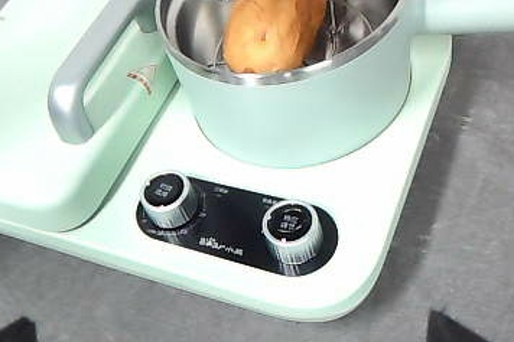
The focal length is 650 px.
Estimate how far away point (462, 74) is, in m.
0.503
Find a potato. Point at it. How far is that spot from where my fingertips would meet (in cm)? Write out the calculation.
Where the fingertips would meet: pixel (236, 337), depth ≈ 12.3 cm
Potato: pixel (272, 28), depth ≈ 38.8 cm
Ahead = object depth - fingertip depth = 38.8 - 12.3 = 26.5 cm
Right of the fingertips ≈ 2.3 cm
Down from the fingertips ≈ -12.1 cm
Distance = √(ahead² + right² + down²) = √(26.5² + 2.3² + (-12.1)²) = 29.2 cm
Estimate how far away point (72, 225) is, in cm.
42.3
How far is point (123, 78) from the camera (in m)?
0.447
